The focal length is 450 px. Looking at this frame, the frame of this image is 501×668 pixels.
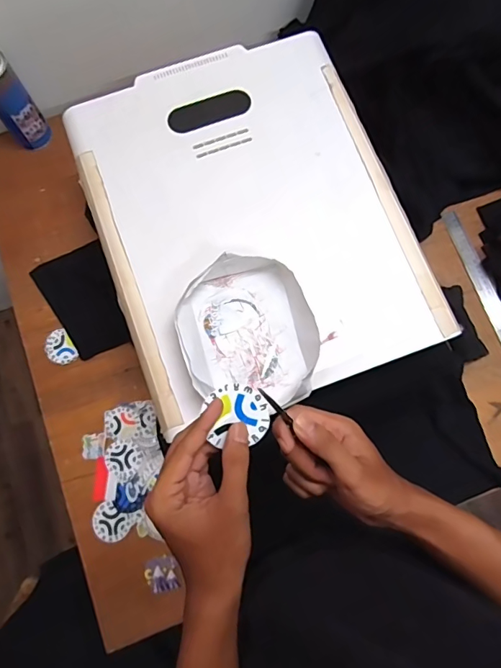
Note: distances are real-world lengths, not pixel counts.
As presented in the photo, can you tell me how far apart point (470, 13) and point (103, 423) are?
2.483 feet

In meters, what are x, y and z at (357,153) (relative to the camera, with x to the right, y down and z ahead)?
(0.149, -0.252, 0.623)

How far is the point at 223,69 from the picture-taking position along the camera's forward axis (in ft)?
2.15

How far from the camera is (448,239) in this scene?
77.1 cm

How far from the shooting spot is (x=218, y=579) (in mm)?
332

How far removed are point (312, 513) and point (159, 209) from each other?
461mm

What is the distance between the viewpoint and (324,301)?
0.58m

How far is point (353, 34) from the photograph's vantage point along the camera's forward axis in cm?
63.8

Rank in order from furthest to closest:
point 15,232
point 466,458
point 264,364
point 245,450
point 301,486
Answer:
point 15,232 > point 466,458 > point 264,364 > point 301,486 > point 245,450

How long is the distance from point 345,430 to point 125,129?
1.717 feet

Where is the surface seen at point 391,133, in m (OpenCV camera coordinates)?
(0.223, -0.317, 0.704)

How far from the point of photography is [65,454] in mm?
687

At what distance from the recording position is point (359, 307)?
0.59 meters

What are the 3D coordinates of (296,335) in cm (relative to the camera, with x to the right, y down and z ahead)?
(5.8, 0.2, 56.5)

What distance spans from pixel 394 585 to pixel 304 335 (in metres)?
0.28

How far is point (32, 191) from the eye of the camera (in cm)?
81.9

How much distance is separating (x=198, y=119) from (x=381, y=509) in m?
0.56

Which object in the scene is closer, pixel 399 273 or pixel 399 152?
pixel 399 273

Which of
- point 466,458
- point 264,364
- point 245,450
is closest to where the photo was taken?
point 245,450

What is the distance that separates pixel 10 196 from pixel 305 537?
76.1 cm

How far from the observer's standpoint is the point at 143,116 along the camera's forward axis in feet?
2.11

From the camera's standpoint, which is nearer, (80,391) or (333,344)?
(333,344)

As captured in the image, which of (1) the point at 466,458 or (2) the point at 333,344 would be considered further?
(1) the point at 466,458
